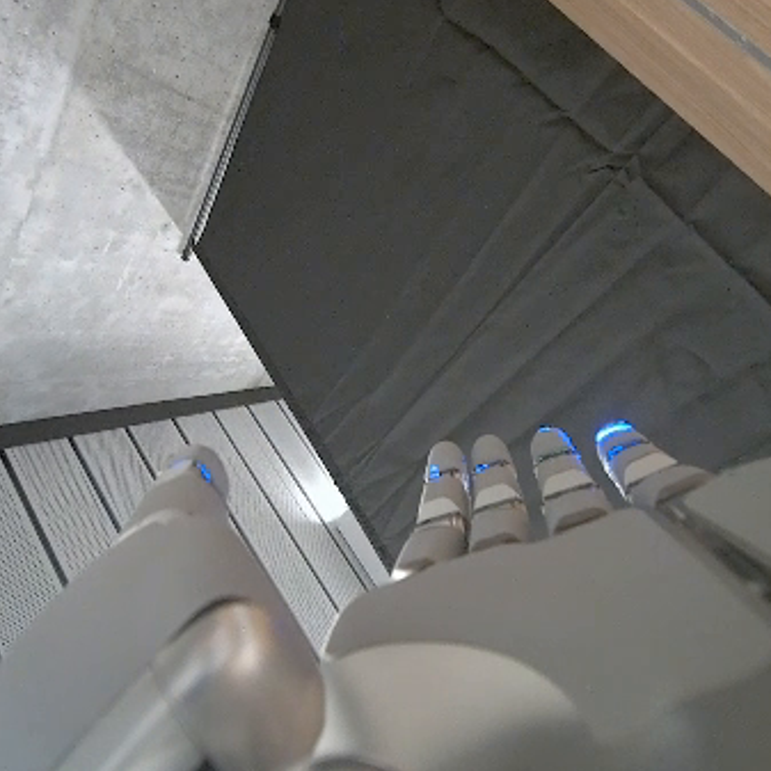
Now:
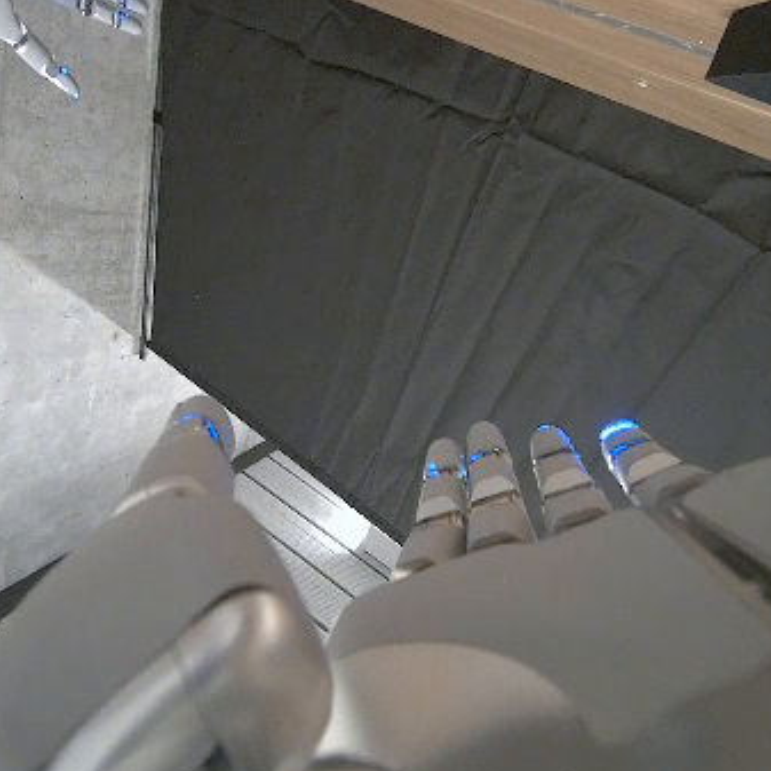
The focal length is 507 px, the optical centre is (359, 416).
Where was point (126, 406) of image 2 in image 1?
[155, 299]
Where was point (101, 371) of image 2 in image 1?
[141, 256]
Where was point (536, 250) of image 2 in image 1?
[609, 305]
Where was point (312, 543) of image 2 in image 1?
[293, 505]
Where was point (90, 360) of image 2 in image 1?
[133, 240]
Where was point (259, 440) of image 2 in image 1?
[270, 383]
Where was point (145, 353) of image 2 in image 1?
[188, 254]
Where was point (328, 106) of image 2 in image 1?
[448, 73]
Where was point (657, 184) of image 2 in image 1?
[762, 285]
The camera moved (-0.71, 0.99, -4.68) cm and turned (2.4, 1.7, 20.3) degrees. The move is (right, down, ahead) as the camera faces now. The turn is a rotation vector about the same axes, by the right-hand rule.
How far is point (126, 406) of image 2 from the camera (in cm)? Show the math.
In image 1: (155, 299)
Lens distortion: small, but non-square pixels can throw off triangulation
Depth ≈ 157.0 cm
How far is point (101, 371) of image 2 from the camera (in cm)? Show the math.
In image 1: (141, 256)
Lens distortion: small, but non-square pixels can throw off triangulation
Depth ≈ 141.5 cm
